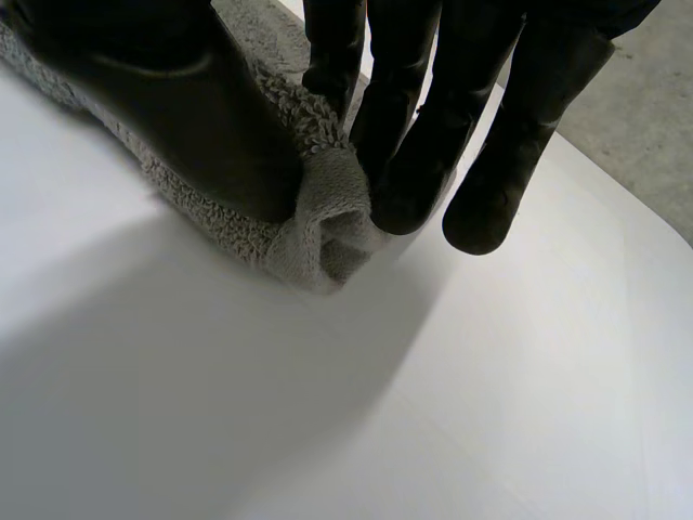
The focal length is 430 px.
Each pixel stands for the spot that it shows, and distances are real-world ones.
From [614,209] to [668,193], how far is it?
5.16 inches

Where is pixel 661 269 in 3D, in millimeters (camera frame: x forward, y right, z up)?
(420, 317, -13)

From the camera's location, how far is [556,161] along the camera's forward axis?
0.48 meters

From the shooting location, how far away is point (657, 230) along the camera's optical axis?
49.4 cm

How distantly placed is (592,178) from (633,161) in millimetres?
86

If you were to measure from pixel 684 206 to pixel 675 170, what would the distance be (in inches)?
1.91

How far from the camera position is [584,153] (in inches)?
21.94

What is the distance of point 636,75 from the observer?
501 mm

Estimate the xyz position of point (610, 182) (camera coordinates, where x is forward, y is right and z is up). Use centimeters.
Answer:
(52.7, 33.3, 9.2)

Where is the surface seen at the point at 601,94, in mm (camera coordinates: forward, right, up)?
(525, 321, 201)

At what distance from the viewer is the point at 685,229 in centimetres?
54.1

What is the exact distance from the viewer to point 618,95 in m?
0.52

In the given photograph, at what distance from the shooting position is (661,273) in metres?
0.41

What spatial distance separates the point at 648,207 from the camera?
54.9 centimetres

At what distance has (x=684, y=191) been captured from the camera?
52.5 centimetres

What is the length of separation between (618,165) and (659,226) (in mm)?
95
